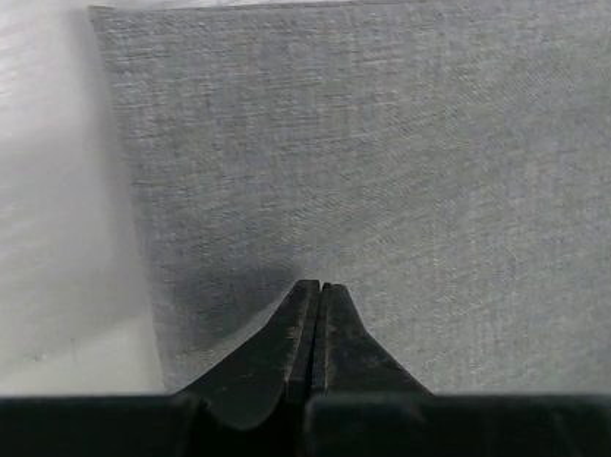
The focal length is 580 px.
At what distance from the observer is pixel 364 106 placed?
0.16 metres

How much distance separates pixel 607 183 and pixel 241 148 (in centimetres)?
13.8

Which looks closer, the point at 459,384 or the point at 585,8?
the point at 585,8

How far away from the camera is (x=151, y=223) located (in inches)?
5.84

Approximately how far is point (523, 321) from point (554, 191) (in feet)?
0.17

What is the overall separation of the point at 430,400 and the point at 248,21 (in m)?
0.12

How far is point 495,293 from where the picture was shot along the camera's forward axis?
0.20 metres

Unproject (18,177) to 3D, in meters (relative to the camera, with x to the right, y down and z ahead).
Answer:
(-0.065, -0.012, 0.134)

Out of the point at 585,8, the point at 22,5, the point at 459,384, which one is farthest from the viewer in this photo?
the point at 459,384

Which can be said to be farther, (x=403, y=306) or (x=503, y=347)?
(x=503, y=347)

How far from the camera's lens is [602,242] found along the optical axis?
213 millimetres

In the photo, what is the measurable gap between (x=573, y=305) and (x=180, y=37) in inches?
6.99

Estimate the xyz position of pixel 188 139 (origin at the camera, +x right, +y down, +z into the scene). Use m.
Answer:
(-0.029, -0.022, 0.144)

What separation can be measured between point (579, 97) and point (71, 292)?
0.16 metres

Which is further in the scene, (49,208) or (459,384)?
(459,384)

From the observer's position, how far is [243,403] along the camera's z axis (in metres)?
0.07

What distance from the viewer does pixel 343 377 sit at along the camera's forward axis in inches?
3.31

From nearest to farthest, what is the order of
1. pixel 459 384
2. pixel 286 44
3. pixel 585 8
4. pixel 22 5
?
pixel 22 5 → pixel 286 44 → pixel 585 8 → pixel 459 384

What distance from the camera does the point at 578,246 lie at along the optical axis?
209 millimetres

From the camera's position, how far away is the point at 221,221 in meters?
0.15

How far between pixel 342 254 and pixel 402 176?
29mm

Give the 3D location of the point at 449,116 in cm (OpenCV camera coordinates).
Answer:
(4.2, -3.3, 16.7)

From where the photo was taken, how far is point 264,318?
0.559 ft
